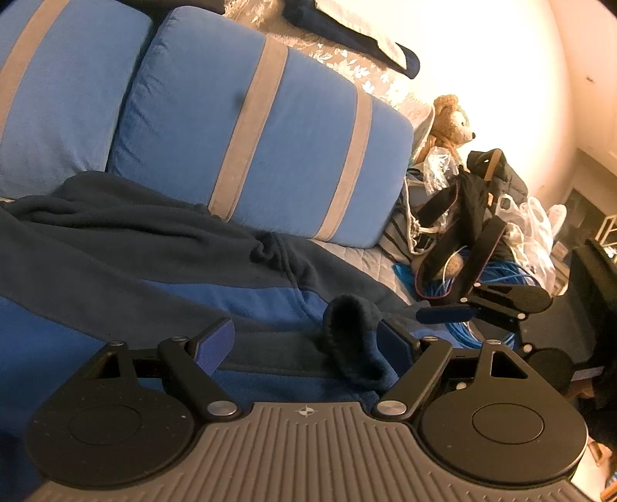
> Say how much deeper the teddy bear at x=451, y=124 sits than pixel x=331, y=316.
How much farther the teddy bear at x=451, y=124 is than pixel x=331, y=316 from the camera: 55.5 cm.
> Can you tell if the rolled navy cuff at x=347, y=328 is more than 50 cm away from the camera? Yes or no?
No
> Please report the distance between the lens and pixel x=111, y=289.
Along the camera's viewing axis, pixel x=111, y=289 is 20.8 cm out.
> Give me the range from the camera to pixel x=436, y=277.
The distance from the camera to pixel x=436, y=277 is 59.7 cm.
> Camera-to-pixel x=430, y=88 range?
Along the camera's viewing axis, pixel x=430, y=88 is 88.3 cm out.
